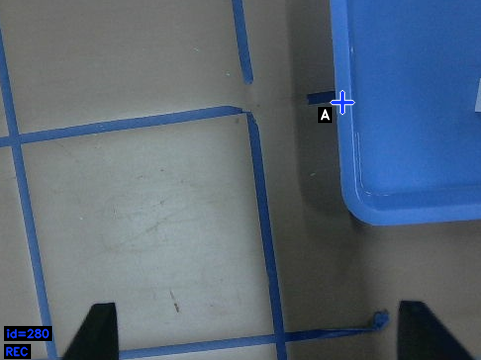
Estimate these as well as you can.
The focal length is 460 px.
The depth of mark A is 41.5 cm.
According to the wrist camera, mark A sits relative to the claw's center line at 6.6 cm up.
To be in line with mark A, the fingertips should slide 9.5 cm to the right.
